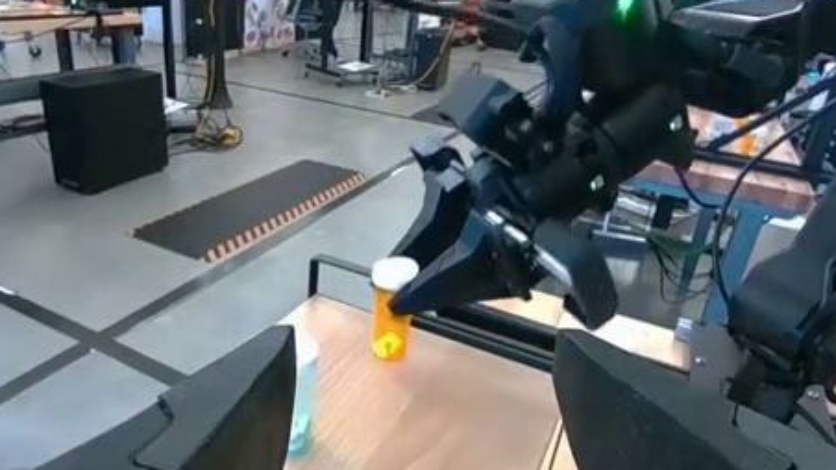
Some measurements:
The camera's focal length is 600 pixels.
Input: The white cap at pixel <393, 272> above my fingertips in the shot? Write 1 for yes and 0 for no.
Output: 1
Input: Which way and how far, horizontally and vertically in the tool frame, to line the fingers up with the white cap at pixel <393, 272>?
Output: left 0.5 centimetres / down 8.0 centimetres
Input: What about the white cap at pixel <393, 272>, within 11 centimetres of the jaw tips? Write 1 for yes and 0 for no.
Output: 0
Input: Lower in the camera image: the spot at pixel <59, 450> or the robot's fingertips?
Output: the spot at pixel <59, 450>
